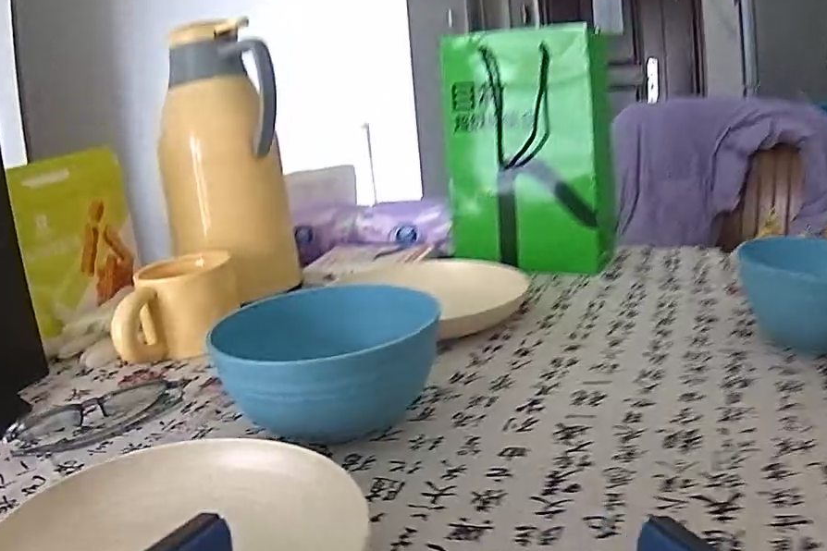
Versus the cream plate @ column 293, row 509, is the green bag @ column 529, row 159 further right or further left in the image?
right
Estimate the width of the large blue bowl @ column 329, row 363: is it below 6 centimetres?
no
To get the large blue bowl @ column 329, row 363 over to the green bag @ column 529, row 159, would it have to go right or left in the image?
right
